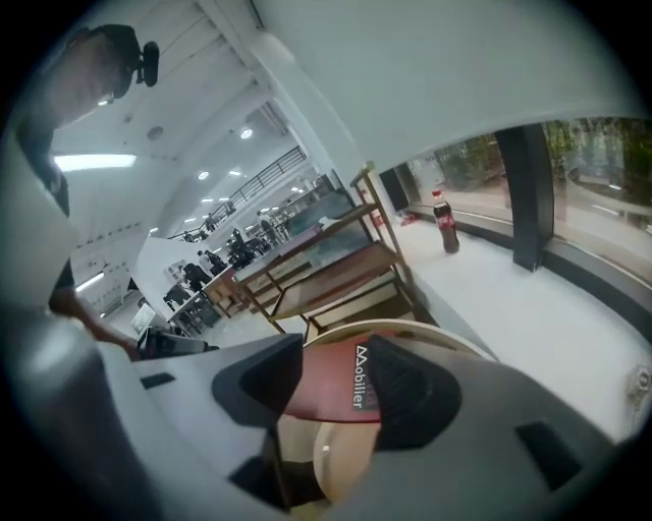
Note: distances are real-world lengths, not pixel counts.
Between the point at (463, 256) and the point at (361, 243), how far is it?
Somewhere around 76.9 cm.

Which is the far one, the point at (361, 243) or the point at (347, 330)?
The farther one is the point at (361, 243).

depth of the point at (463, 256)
The point at (463, 256) sits about 44.5 cm away.

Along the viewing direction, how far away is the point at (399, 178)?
Close to 95.8 cm.

